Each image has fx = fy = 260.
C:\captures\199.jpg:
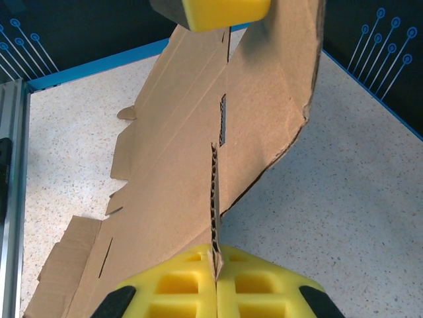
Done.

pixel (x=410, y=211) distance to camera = 391 millimeters
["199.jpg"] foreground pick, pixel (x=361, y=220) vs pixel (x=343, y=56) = Pixel (x=361, y=220)
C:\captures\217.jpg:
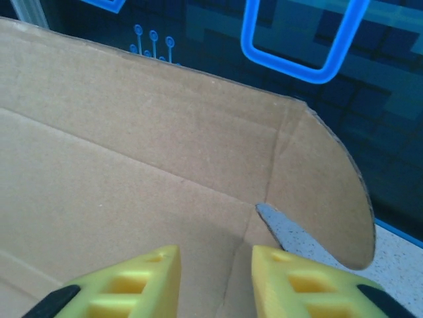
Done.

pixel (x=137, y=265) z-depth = 75 millimeters
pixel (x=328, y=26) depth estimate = 281 millimeters
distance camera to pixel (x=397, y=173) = 322 millimeters
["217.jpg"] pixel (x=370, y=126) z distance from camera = 310 millimeters
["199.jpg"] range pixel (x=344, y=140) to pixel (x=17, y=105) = 731 millimeters
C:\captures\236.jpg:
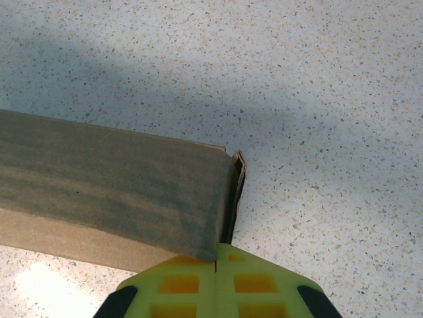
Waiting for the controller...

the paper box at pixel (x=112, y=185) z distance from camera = 95 millimeters
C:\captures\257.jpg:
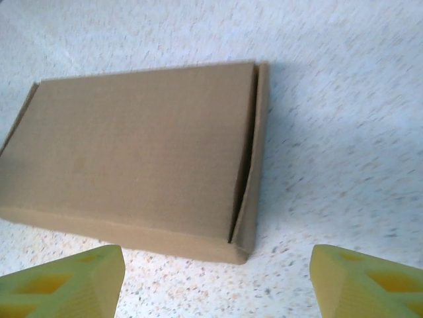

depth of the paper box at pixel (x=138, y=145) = 225 millimeters
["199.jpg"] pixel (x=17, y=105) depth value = 613 millimeters
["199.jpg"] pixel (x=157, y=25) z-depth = 696 millimeters
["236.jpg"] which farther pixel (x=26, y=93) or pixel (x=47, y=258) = Pixel (x=26, y=93)
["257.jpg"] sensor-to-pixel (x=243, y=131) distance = 202 millimeters
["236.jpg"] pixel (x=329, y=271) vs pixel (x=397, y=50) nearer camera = Pixel (x=329, y=271)
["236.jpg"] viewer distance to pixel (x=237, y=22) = 305 millimeters
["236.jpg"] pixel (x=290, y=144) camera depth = 269 millimeters
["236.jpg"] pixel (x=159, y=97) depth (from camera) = 288 millimeters
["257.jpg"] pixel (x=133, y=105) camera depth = 247 millimeters
